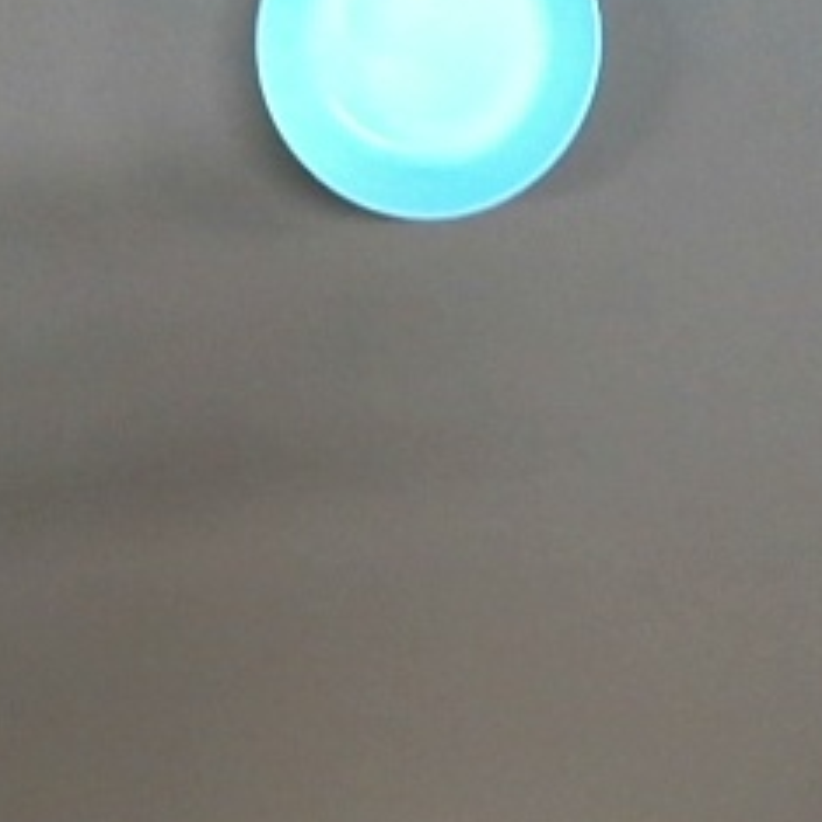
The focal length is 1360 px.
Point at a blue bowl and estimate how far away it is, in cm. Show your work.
Pixel: (431, 43)
Edges: (257, 40), (599, 40)
Apparent span = 599 - 257 = 342 px
True span ≈ 12.3 cm
Depth = focal length * true span / apparent span = 1360 * 12.3 / 342 = 48.9 cm
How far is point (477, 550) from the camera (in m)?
0.578
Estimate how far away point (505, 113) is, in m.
0.507
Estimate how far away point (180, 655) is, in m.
0.599
